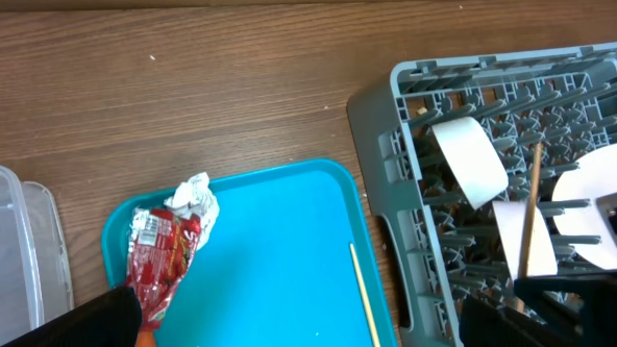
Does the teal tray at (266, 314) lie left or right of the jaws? Left.
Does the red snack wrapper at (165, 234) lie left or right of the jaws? Left.
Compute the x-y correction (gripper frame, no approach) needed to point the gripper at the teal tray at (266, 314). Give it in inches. Left by 1.7 inches, down by 9.6 inches.
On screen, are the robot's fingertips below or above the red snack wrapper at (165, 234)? Below.
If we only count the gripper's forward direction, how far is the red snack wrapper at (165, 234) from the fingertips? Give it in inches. 8.8 inches.
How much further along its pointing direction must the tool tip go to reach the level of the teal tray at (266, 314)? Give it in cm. 22.4 centimeters.
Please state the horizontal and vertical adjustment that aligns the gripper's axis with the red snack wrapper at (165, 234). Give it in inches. Left by 5.6 inches, down by 5.1 inches.
